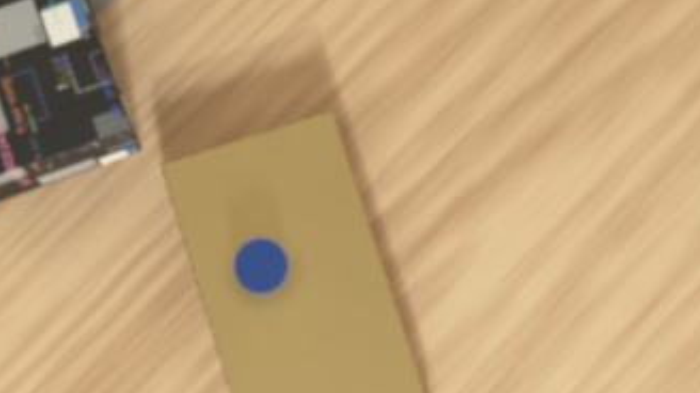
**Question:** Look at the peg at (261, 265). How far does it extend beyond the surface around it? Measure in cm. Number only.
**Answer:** 1.9

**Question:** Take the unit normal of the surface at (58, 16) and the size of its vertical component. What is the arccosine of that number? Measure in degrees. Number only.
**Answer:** 0

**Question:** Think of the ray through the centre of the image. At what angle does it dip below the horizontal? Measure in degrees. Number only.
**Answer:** 83

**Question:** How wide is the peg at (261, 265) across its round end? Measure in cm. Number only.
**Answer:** 2.3

